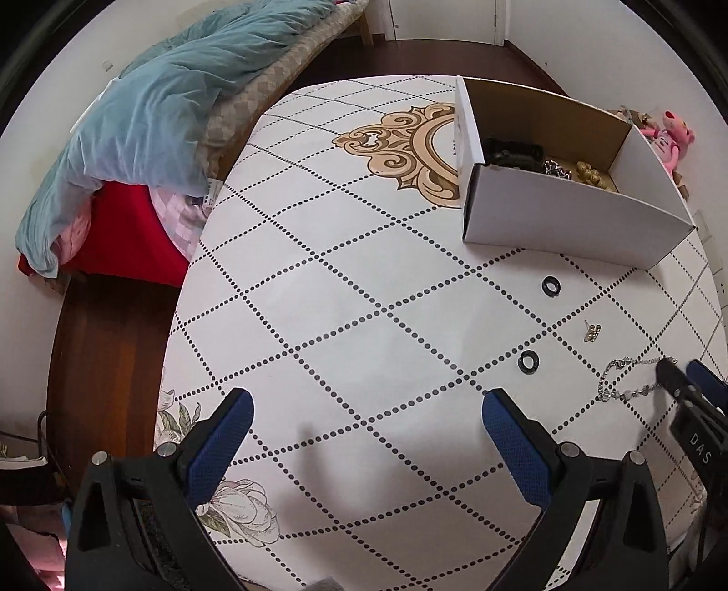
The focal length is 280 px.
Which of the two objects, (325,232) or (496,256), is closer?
(496,256)

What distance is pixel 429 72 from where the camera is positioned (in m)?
1.096

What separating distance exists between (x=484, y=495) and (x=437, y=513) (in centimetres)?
2.8

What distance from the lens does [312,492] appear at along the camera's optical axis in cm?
13.7

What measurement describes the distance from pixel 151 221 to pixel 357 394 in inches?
17.06

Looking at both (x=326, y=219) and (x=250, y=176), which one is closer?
(x=326, y=219)

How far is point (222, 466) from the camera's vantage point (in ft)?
0.248

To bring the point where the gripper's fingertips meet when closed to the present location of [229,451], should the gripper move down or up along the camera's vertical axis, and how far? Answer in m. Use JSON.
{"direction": "down", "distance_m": 0.017}

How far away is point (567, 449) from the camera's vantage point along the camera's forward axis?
0.062 m

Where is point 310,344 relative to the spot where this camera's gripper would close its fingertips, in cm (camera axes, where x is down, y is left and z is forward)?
(-1.3, 3.4, 4.0)

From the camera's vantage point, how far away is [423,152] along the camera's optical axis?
0.217 m

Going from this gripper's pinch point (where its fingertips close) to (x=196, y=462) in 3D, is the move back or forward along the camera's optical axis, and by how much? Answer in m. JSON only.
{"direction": "back", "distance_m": 0.070}

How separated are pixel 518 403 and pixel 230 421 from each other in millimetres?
146

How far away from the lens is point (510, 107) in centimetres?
16.3

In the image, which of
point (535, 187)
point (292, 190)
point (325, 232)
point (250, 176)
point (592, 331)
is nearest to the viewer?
point (535, 187)

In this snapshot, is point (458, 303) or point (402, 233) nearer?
point (458, 303)

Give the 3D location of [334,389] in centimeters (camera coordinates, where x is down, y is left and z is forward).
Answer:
(4.7, 1.8, 15.8)

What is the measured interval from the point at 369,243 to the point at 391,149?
0.353 feet

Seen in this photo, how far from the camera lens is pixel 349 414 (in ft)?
0.497

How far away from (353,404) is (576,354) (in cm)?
14.4

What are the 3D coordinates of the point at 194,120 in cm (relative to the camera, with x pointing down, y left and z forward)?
(-25.5, 23.1, 26.0)

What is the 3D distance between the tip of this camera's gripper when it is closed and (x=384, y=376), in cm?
2.8

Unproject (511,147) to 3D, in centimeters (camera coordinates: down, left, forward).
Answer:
(-13.9, -12.5, 18.7)

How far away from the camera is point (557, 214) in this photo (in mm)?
128

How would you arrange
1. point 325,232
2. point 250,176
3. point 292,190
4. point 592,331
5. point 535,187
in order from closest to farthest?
1. point 535,187
2. point 592,331
3. point 325,232
4. point 292,190
5. point 250,176

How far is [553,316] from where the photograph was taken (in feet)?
0.493

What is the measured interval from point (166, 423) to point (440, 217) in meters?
0.262
